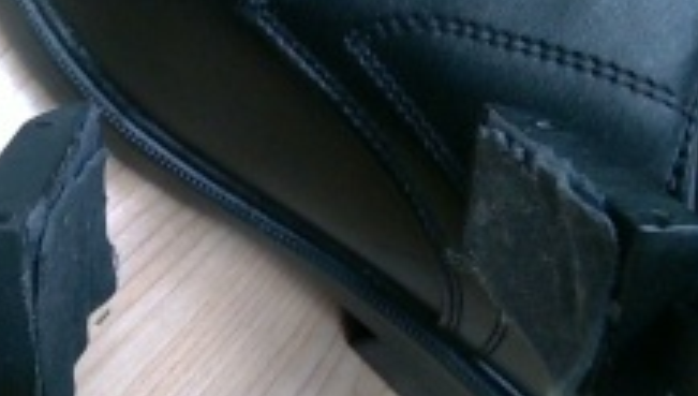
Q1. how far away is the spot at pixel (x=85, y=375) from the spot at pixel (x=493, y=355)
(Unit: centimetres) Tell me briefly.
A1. The spot at pixel (x=493, y=355) and the spot at pixel (x=85, y=375) are 8 centimetres apart.

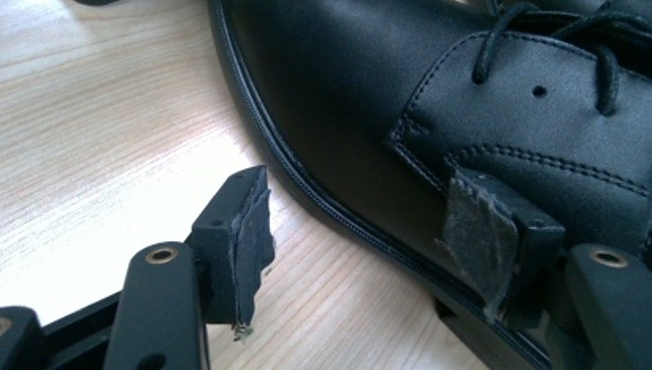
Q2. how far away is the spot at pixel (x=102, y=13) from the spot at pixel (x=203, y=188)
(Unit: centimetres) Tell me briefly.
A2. The spot at pixel (x=203, y=188) and the spot at pixel (x=102, y=13) are 10 centimetres apart.

